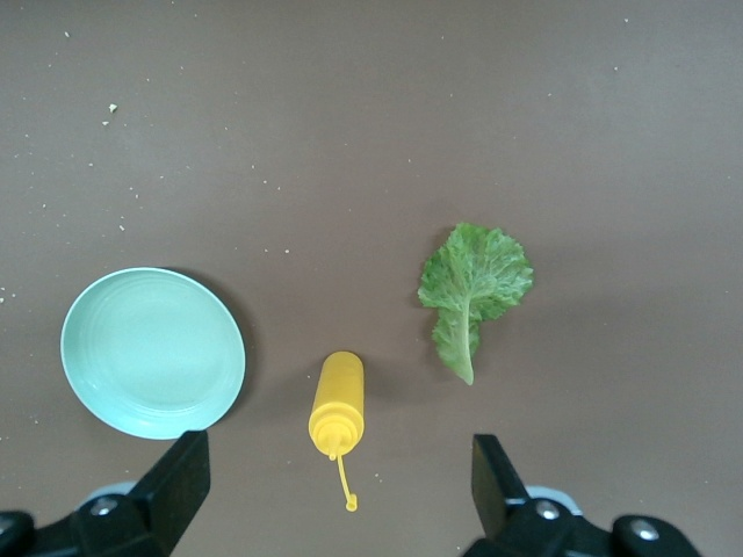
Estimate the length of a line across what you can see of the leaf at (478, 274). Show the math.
Actual size ≈ 14.2 cm
Edge pixels: (435, 344), (504, 233)
Size in pixels = sqrt((504 - 435)^2 + (344 - 233)^2) = 131 px
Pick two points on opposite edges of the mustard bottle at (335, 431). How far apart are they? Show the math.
Actual size ≈ 4.5 cm
Edge pixels: (309, 431), (362, 431)
Size in pixels = 362 - 309 = 53 px
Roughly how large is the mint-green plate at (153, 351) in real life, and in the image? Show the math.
Actual size ≈ 19.7 cm
Edge pixels: (62, 353), (244, 353)
Size in pixels = 244 - 62 = 182 px
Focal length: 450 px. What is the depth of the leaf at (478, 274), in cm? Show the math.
Distance = focal length * actual size / size in pixels = 450 * 14.2 / 131 = 48.8 cm
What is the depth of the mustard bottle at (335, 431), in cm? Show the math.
Distance = focal length * actual size / size in pixels = 450 * 4.5 / 53 = 38.2 cm
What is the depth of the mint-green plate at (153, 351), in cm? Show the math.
Distance = focal length * actual size / size in pixels = 450 * 19.7 / 182 = 48.7 cm
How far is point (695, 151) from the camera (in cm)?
47.8
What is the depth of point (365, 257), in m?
0.494
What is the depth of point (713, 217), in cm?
49.3
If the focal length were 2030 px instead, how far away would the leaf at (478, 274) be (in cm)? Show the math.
Distance = focal length * actual size / size in pixels = 2030 * 14.2 / 131 = 220.0 cm
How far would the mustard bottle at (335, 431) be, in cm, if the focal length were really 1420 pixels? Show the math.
Distance = focal length * actual size / size in pixels = 1420 * 4.5 / 53 = 120.6 cm
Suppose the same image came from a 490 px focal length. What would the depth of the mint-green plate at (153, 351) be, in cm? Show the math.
Distance = focal length * actual size / size in pixels = 490 * 19.7 / 182 = 53.0 cm
